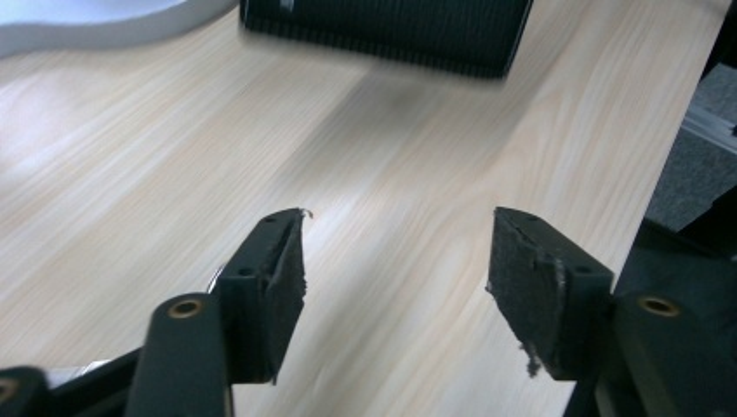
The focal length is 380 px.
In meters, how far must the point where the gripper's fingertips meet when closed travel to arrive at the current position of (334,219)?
0.052

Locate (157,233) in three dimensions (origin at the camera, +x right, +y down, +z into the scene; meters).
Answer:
(-0.085, 0.010, 0.151)

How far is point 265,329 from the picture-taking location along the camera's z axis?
0.071m

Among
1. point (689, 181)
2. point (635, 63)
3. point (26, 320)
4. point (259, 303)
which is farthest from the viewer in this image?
point (689, 181)

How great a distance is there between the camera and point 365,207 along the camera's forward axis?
163 mm

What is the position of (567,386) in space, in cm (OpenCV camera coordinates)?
(7.4, 6.6, 13.9)

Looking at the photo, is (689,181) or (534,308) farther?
(689,181)

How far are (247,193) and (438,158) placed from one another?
8.8 centimetres

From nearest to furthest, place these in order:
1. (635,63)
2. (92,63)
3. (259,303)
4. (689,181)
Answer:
(259,303)
(92,63)
(635,63)
(689,181)

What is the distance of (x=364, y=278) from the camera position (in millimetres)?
150

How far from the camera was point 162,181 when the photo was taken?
0.528 feet

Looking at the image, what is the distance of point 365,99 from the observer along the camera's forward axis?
18.9 cm

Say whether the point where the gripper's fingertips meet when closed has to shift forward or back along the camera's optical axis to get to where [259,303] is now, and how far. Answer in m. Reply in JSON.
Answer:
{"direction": "back", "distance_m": 0.044}

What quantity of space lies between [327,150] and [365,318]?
0.254ft

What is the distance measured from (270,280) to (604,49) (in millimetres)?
241

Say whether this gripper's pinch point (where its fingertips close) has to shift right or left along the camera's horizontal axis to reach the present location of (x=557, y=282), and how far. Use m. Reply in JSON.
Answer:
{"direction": "right", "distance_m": 0.026}

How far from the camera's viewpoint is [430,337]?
14.3cm

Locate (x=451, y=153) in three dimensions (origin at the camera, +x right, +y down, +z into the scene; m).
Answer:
(0.039, -0.026, 0.179)

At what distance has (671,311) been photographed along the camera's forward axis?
0.208 feet

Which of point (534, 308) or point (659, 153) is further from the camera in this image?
point (659, 153)

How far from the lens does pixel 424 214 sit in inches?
6.47

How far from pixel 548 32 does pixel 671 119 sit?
83 mm

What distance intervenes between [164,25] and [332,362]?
182 mm

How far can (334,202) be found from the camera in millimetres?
163

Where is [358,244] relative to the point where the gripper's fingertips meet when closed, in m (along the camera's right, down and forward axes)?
(-0.014, 0.007, 0.043)

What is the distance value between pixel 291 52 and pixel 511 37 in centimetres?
11.6

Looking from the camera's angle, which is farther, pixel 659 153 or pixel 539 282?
pixel 659 153
